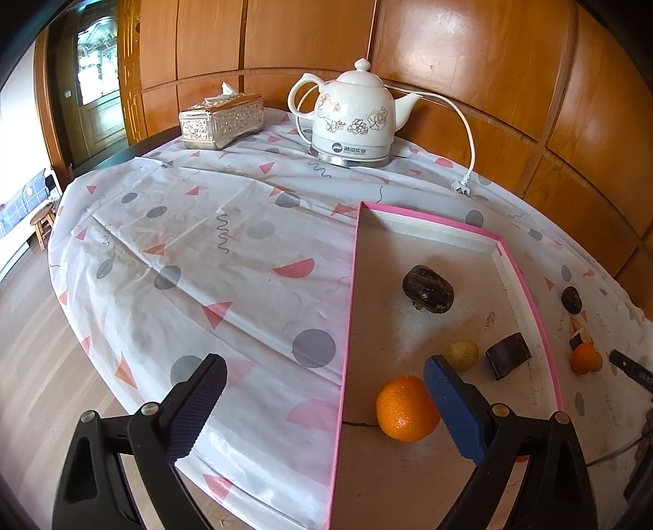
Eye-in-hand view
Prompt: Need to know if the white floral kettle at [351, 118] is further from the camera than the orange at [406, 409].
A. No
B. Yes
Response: B

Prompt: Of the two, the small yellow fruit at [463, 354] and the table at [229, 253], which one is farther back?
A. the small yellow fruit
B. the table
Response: B

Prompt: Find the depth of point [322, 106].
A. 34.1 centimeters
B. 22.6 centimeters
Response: A

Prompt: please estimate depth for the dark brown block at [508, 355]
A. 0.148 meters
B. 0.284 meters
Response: A

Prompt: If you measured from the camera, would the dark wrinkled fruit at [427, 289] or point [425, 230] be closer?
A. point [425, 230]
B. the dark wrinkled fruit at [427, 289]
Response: B

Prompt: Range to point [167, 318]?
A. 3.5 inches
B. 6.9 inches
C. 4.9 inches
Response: B

